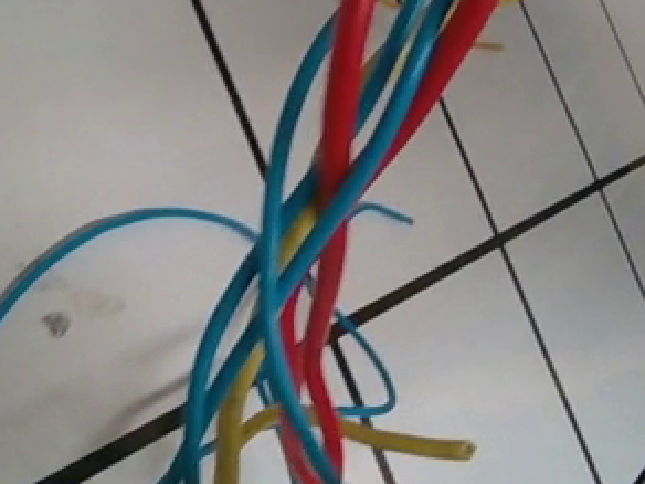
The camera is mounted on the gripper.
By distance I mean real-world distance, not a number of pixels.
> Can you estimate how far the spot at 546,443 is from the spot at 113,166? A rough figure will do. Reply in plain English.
I'd say 0.17 m.
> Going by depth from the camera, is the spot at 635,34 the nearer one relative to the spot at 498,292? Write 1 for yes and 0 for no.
0
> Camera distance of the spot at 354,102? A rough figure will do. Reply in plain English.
Around 0.08 m.
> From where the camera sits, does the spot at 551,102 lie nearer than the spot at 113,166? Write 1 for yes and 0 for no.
0
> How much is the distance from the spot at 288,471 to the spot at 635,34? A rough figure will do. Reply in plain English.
Looks like 0.37 m.
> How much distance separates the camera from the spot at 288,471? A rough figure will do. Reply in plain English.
The spot at 288,471 sits about 0.19 m away.
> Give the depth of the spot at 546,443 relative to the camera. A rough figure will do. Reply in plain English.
The depth is 0.28 m.
